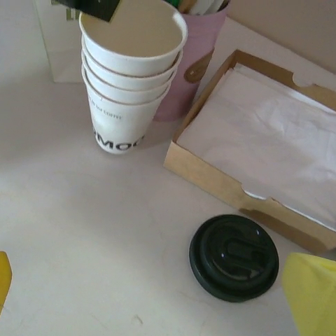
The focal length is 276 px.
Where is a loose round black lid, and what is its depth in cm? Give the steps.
Pixel: (234, 257)
Endpoints: (203, 288), (262, 228)
Span in the image = √((262 - 203)² + (288 - 228)²) = 84 px
Actual span ≈ 8.9 cm
Depth = focal length · actual span / span in the image = 276 · 8.9 / 84 = 29.2 cm
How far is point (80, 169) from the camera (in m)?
0.340
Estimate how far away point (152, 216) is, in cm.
31.9
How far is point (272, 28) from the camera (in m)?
0.523
